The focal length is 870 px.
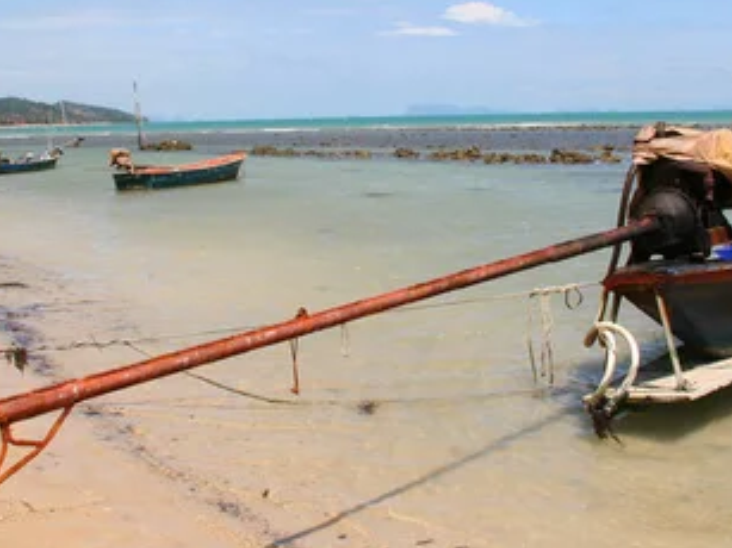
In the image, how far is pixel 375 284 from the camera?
1399 centimetres

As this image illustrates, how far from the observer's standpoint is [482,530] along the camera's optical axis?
19.4 feet

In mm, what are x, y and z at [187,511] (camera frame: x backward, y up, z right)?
(-6215, -1594, -1183)

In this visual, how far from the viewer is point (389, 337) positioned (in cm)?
1073

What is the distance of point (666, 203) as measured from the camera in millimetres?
7360

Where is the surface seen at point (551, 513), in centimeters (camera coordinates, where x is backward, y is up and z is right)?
(-610, -168, 131)

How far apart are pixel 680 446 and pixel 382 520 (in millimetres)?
2684

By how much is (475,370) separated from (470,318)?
217 centimetres

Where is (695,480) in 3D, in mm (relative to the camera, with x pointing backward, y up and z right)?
(-6489, -1578, 2513)

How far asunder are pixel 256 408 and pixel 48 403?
4.25 m

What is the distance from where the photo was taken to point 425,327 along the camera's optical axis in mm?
11075

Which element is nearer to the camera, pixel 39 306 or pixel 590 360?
pixel 590 360

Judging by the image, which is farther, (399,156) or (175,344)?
(399,156)

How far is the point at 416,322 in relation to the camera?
1134 centimetres

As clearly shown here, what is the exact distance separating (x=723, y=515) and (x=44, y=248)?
16255 millimetres

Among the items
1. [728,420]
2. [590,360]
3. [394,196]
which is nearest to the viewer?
[728,420]

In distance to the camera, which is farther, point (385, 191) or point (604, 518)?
point (385, 191)

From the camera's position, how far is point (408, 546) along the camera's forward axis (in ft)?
18.8

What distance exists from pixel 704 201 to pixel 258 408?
4538 mm

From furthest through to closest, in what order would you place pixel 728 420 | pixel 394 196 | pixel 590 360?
pixel 394 196, pixel 590 360, pixel 728 420

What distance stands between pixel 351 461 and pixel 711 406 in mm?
3438

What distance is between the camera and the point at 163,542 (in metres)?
5.76

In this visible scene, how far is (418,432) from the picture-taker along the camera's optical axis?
7708 millimetres
